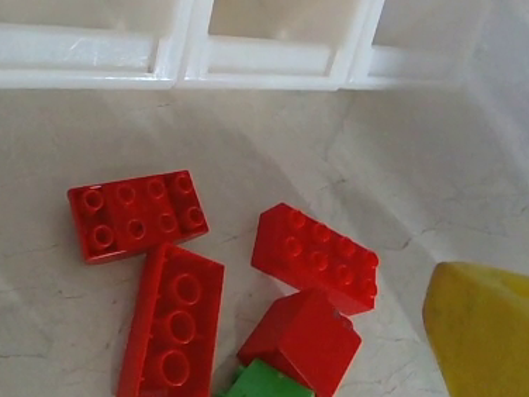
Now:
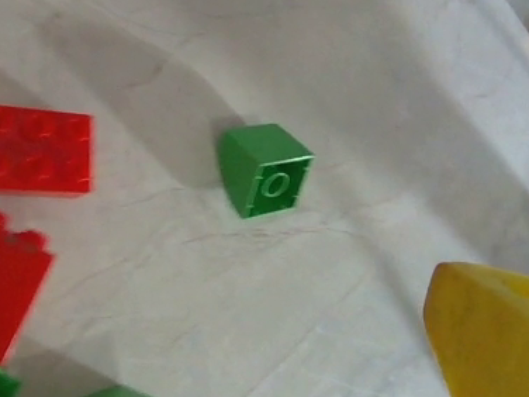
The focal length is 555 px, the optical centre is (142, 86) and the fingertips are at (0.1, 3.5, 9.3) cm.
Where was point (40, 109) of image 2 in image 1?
[344, 236]
